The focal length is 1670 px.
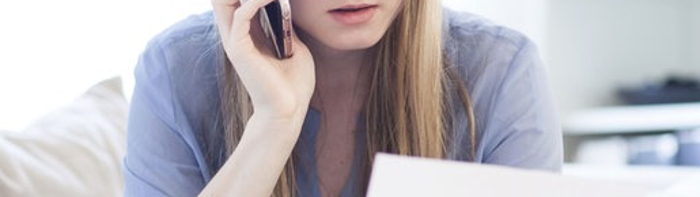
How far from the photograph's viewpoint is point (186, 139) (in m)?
1.46

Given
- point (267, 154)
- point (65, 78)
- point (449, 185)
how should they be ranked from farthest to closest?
point (65, 78)
point (267, 154)
point (449, 185)

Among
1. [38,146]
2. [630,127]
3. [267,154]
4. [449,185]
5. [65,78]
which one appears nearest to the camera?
[449,185]

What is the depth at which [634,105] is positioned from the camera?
3.94 m

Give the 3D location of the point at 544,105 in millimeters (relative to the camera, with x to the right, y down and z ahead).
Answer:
(174, 6, 1488)

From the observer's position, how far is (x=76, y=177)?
177 centimetres

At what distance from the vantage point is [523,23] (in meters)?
3.72

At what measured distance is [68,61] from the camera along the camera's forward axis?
3.06m

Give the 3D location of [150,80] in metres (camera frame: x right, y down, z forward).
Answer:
(-0.18, -0.02, 1.48)

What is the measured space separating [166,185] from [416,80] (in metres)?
0.23

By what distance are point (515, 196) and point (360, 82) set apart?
57cm

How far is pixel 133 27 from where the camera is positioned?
3132 mm

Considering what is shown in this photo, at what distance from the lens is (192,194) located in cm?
146

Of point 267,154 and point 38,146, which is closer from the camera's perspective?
point 267,154

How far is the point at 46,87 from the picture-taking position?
3028 millimetres

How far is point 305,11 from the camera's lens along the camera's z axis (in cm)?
138

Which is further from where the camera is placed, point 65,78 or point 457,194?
point 65,78

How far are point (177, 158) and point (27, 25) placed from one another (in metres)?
1.61

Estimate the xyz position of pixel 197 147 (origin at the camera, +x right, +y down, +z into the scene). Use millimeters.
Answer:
(-133, 43, 1468)

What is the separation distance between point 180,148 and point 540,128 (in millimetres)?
315

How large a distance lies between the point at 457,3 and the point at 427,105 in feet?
7.17

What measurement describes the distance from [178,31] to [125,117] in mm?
479

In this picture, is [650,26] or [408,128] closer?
[408,128]
